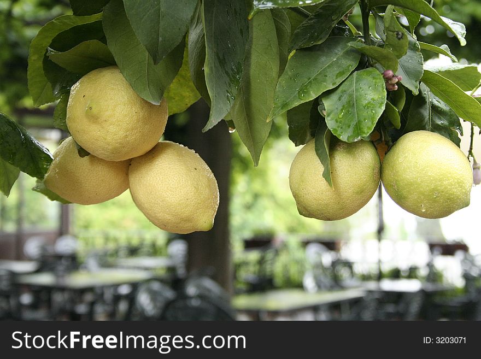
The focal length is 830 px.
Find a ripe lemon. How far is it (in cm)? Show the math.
Pixel: (113, 116)
Opposite edges: (70, 90), (156, 142)
Span in the image = √((156 − 70)² + (142 − 90)²) = 100 px
Physical span ≈ 7.3 cm
Distance = focal length × physical span / span in the image = 830 × 7.3 / 100 = 60.6 cm
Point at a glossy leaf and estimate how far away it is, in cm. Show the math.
Pixel: (257, 86)
Opposite edges: (254, 164), (265, 11)
Span in the image = √((265 − 254)² + (164 − 11)²) = 153 px
Physical span ≈ 11.5 cm
Distance = focal length × physical span / span in the image = 830 × 11.5 / 153 = 62.4 cm
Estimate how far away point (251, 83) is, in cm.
62.3
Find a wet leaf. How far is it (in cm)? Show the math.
Pixel: (356, 105)
Opposite edges: (336, 136), (376, 70)
Span in the image = √((376 − 336)² + (136 − 70)²) = 77 px
Physical span ≈ 5.3 cm
Distance = focal length × physical span / span in the image = 830 × 5.3 / 77 = 57.1 cm
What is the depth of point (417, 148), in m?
0.58
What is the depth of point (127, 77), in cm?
59.2
